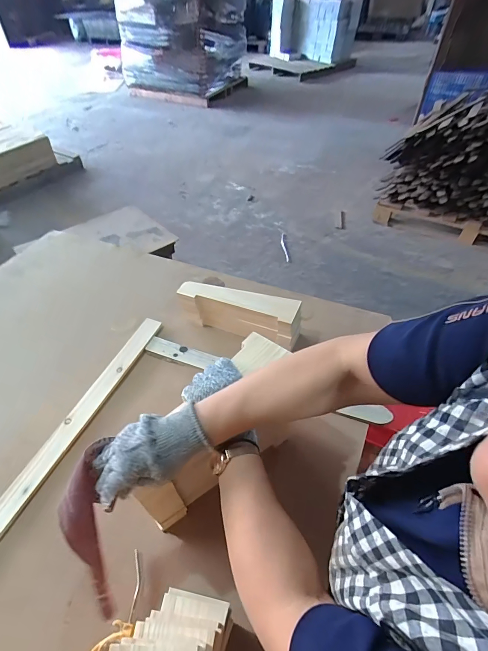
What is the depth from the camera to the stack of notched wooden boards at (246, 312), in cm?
84.6
